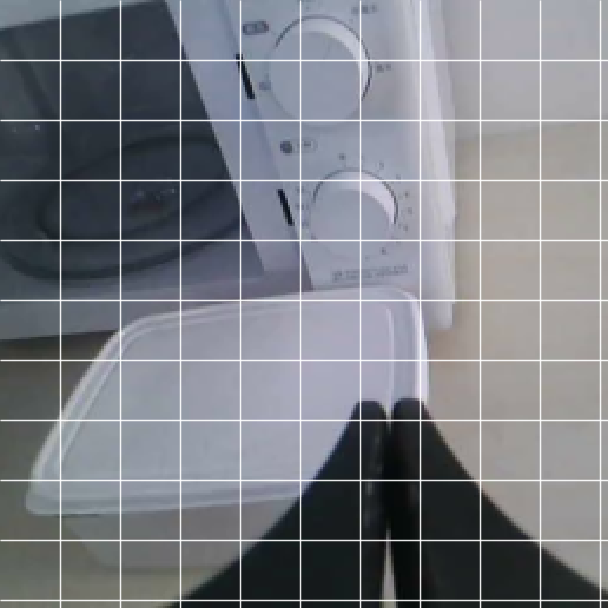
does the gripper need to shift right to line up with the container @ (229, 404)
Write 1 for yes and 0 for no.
0
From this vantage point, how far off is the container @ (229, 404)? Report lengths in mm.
Approximately 310 millimetres
